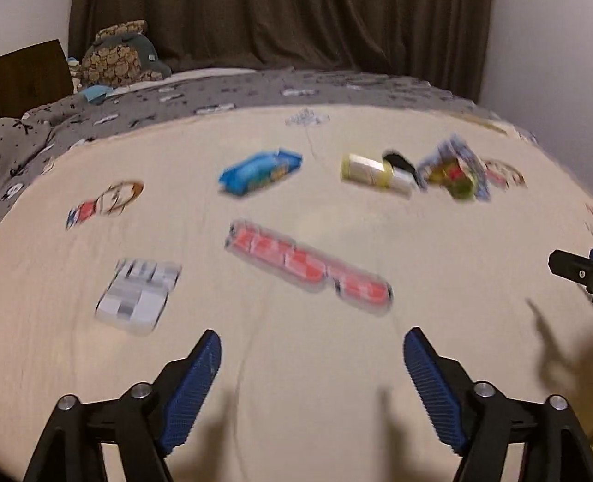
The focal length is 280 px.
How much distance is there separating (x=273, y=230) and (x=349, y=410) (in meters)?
0.16

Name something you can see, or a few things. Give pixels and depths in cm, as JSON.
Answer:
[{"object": "black cap", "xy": [399, 162], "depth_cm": 31.5}, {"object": "cream printed bedspread", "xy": [314, 368], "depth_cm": 15.2}, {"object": "crumpled multicoloured packet", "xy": [452, 171], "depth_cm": 29.9}, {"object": "blue snack wrapper", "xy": [261, 173], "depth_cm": 29.5}]

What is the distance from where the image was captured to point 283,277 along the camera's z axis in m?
0.20

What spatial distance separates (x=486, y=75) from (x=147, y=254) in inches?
82.90

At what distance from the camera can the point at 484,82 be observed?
1.39 m

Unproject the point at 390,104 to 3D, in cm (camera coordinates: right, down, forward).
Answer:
(22.4, -33.9, 61.3)

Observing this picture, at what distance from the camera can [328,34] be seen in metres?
1.21

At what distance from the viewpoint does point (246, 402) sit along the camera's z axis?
136mm

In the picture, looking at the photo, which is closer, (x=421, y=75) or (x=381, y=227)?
(x=381, y=227)

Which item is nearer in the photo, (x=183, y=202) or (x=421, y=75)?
(x=183, y=202)

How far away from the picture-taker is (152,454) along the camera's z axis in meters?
0.05

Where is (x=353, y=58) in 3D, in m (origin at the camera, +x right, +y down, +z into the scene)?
(0.296, -1.011, 1.315)

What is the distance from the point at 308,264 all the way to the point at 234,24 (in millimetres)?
1542

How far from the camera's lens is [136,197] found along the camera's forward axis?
0.31 metres

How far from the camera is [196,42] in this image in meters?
1.23

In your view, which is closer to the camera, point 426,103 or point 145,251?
point 145,251

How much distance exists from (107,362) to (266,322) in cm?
11.5

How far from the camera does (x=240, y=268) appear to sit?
0.21 metres
